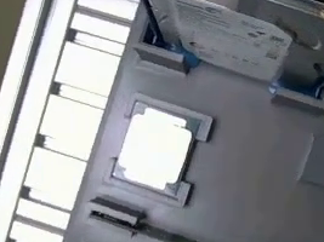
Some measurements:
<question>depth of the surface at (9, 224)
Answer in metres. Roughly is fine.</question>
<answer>0.35m</answer>
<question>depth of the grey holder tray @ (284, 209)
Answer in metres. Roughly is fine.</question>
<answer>0.32m</answer>
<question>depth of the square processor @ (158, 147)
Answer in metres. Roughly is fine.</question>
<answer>0.32m</answer>
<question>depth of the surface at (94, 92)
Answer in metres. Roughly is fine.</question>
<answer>0.35m</answer>
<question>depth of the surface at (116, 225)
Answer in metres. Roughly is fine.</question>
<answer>0.31m</answer>
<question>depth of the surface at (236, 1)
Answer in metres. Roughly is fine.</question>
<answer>0.20m</answer>
